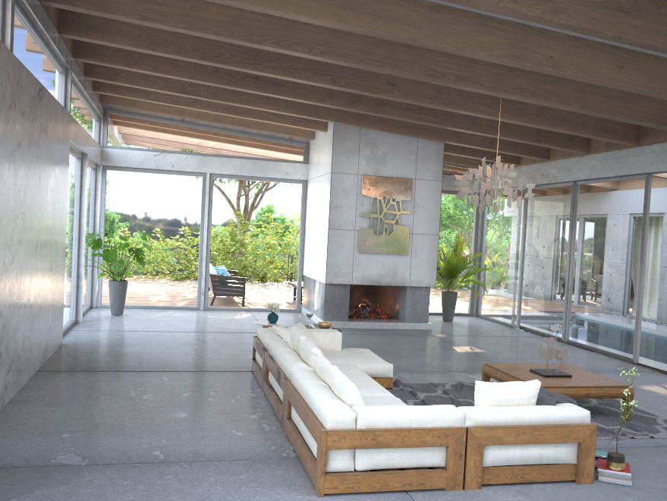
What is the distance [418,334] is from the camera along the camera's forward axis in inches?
450

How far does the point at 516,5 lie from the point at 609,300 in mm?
6385

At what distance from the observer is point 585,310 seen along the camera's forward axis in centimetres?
1087

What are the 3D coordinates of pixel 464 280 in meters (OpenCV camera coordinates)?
(2.65, 0.60, 13.51)

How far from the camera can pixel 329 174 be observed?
38.3 ft

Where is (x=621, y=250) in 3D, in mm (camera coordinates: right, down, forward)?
(4341, 6, 10074)

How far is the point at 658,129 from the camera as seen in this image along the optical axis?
9183mm

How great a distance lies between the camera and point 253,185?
1342 cm

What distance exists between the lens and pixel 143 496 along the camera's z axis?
13.4 feet

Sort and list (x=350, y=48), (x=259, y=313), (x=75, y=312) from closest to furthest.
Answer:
(x=350, y=48), (x=75, y=312), (x=259, y=313)

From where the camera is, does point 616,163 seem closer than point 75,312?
Yes

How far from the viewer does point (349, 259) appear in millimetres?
11707

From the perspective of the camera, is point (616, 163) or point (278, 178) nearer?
point (616, 163)

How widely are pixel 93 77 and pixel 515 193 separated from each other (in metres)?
6.76

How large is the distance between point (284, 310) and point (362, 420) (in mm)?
9416

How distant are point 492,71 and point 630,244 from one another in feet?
12.7

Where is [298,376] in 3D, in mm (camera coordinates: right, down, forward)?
(-273, 991, 5272)

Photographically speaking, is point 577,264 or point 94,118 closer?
point 577,264

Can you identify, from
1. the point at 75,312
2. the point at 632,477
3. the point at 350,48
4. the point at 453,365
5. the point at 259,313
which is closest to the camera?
the point at 632,477

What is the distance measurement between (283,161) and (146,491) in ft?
32.4

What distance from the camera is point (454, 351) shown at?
985 cm

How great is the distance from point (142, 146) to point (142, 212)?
4.16 ft

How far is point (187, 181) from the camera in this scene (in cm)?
1312
